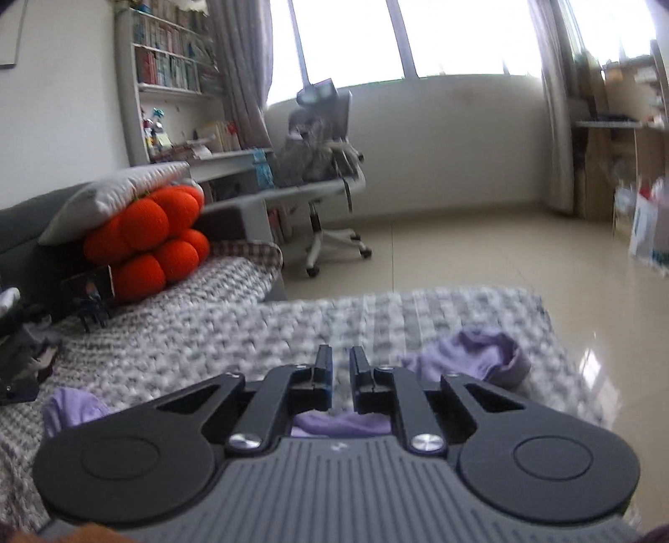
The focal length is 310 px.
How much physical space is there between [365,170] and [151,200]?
1.76 m

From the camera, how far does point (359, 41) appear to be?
1827 millimetres

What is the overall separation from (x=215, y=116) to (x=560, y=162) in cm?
252.5

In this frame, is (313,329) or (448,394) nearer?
(448,394)

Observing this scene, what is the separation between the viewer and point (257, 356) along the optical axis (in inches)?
13.63

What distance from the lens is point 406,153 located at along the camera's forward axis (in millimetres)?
2076

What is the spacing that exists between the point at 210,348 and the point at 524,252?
5.092ft

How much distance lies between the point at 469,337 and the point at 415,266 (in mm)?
1311

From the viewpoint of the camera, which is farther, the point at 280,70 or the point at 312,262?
the point at 280,70

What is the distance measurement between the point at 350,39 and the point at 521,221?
1820mm

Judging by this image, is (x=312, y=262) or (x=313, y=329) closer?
(x=313, y=329)

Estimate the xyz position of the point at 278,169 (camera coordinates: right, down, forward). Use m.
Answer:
(-0.321, -0.605, 1.644)

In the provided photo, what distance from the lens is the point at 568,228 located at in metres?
1.58

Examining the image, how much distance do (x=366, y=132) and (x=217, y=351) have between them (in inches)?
82.09

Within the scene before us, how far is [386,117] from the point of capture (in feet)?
6.58

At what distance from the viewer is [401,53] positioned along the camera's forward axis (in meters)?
1.81

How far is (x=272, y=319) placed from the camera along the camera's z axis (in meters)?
0.42

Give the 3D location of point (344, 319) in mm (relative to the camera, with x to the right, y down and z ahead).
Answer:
(11, 51, 383)

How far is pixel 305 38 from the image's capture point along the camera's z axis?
186.9 centimetres

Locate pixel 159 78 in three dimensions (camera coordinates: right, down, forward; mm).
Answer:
(-1007, -1139, 1294)

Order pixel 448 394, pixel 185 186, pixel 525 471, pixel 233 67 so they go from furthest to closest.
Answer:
pixel 233 67 → pixel 185 186 → pixel 448 394 → pixel 525 471

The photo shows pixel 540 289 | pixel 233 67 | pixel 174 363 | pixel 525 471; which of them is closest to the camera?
pixel 525 471

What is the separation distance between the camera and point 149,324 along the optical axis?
0.47 meters
